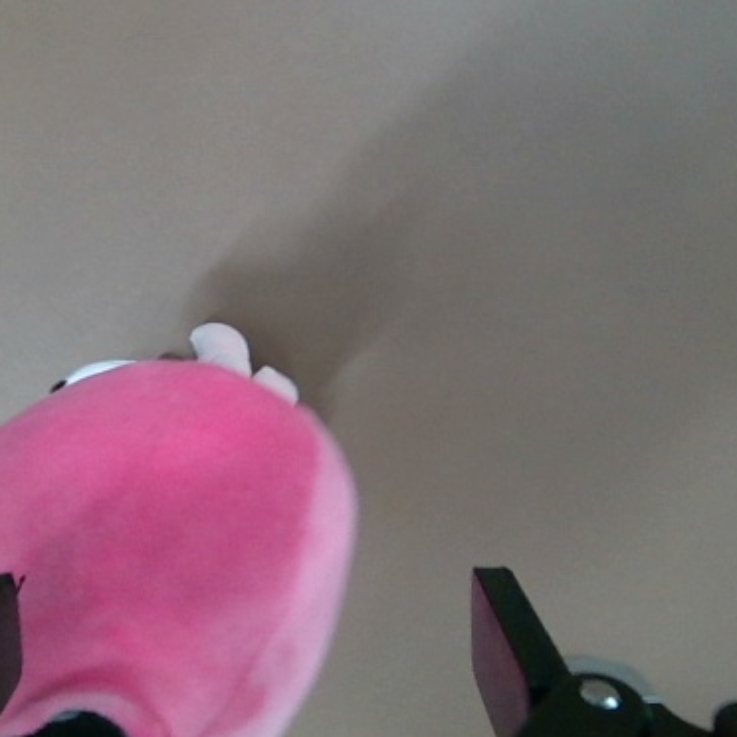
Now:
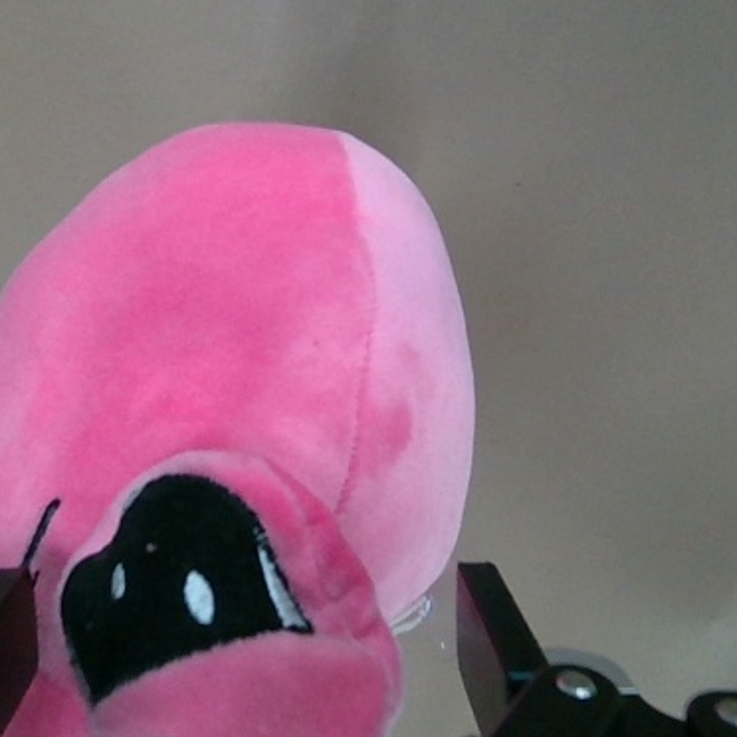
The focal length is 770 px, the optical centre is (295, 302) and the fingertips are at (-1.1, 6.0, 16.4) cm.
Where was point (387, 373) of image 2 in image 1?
[266, 663]
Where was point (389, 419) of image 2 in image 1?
[252, 697]
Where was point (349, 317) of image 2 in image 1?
[262, 616]
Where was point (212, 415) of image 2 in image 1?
[138, 653]
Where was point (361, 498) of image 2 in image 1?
out of view
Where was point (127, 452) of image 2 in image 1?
[66, 651]
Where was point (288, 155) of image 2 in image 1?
[272, 448]
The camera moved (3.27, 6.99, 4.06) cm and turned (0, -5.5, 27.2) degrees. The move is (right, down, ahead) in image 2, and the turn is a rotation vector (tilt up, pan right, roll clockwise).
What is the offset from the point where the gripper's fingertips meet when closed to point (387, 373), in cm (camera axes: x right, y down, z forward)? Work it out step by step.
Same point in image 1: (266, 663)
Lens distortion: small
Without the rotation = (266, 663) rotated by (0, 5.5, -27.2) degrees = (508, 623)
Shift in y = 623 − 373 = 250 px
Pixels from centre = 623 − 302 = 321 px
Depth = (focal length × move down − pixels from centre × move ahead) / shift = (770 × 6.99 − 321 × 4.06) / 250 = (5382.3 − 1303.26) / 250 = 4079.04 / 250 = 16.3 cm
Right of the camera = (x − centre x) × depth / focal length = (387 − 295) × 16.3 / 770 = 1.9 cm
Down from the camera = (y − centre y) × depth / focal length = (373 − 302) × 16.3 / 770 = 1.5 cm
From the fingertips = (right, down, depth) − fingertips = (1.9, 1.5, 16.3) − (-1.1, 6.0, 16.4) = (3.0, -4.5, -0.1) cm
Between the fingers? no
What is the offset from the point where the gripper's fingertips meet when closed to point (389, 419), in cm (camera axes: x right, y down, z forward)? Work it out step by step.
Same point in image 1: (252, 697)
Lens distortion: small
Without the rotation = (252, 697) rotated by (0, 5.5, -27.2) degrees = (511, 660)
Shift in y = 660 − 419 = 241 px
Pixels from centre = 660 − 302 = 358 px
Depth = (focal length × move down − pixels from centre × move ahead) / shift = (770 × 6.99 − 358 × 4.06) / 241 = (5382.3 − 1453.48) / 241 = 3928.82 / 241 = 16.3 cm
Right of the camera = (x − centre x) × depth / focal length = (389 − 295) × 16.3 / 770 = 2.0 cm
Down from the camera = (y − centre y) × depth / focal length = (419 − 302) × 16.3 / 770 = 2.5 cm
From the fingertips = (right, down, depth) − fingertips = (2.0, 2.5, 16.3) − (-1.1, 6.0, 16.4) = (3.1, -3.5, -0.1) cm
Between the fingers? no
